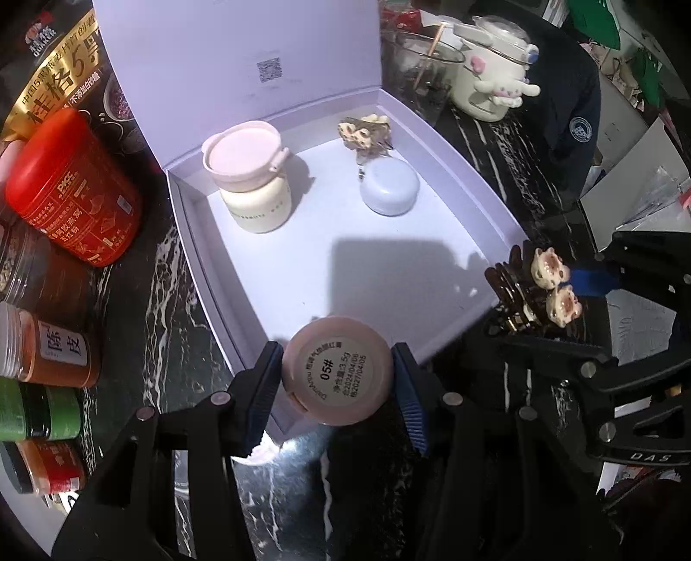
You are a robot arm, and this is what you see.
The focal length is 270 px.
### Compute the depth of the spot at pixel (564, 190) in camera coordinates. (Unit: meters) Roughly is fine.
About 0.27 m.

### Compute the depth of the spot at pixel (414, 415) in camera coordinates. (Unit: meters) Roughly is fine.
About 0.08 m.

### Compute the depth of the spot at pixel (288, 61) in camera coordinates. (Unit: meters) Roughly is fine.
About 0.15 m.

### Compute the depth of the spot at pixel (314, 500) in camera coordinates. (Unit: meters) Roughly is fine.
About 0.16 m.

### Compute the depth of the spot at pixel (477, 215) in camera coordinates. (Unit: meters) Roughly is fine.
About 0.21 m.

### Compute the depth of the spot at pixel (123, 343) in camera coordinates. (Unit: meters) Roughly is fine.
About 0.18 m.

